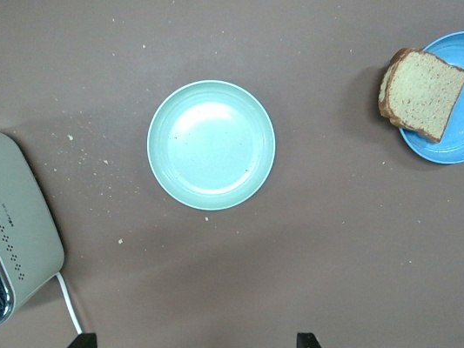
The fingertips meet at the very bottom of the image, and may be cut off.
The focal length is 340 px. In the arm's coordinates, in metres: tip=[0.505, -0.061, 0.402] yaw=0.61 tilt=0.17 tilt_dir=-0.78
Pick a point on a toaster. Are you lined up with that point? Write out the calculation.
Toaster: at (1, 250)
Spot straight below the gripper: (205, 189)
Gap right in the picture: about -0.245 m
Gap up in the picture: about -0.038 m
Picture right, in the arm's axes = (cos(yaw), sin(yaw)) = (cos(0.61), sin(0.61)) = (0.820, 0.573)
Picture up, in the arm's axes = (-sin(yaw), cos(yaw)) = (-0.573, 0.820)
Move = gap right * picture right + gap up * picture up = -0.245 * (0.820, 0.573) + (-0.038) * (-0.573, 0.820) = (-0.179, -0.172) m
Target = tip + move = (0.505, -0.061) + (-0.179, -0.172) = (0.326, -0.233) m
Length of the move = sqrt((-0.179)^2 + (-0.172)^2) = 0.248 m
Lined up (within 0.02 m)? 0.248 >= 0.02, so no
